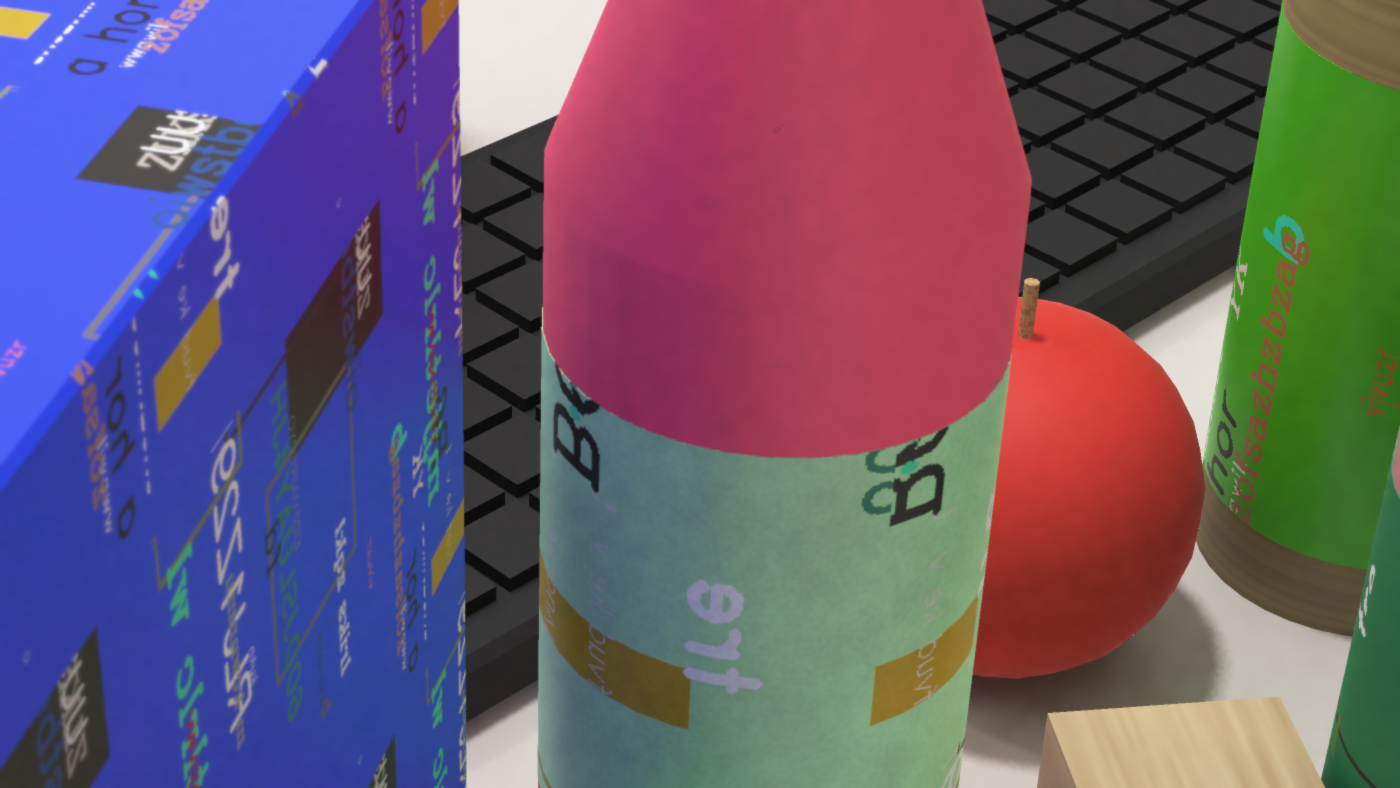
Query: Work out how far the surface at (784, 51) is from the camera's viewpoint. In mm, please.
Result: About 308 millimetres.
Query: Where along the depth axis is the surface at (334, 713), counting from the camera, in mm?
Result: About 289 millimetres.
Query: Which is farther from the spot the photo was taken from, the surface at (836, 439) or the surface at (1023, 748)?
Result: The surface at (1023, 748).
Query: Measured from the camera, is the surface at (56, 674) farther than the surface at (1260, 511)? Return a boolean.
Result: False
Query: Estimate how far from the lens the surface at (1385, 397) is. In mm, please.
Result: About 461 millimetres.
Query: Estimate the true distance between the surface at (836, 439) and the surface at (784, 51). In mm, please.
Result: About 48 millimetres.
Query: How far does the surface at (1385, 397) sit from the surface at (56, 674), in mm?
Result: About 299 millimetres.
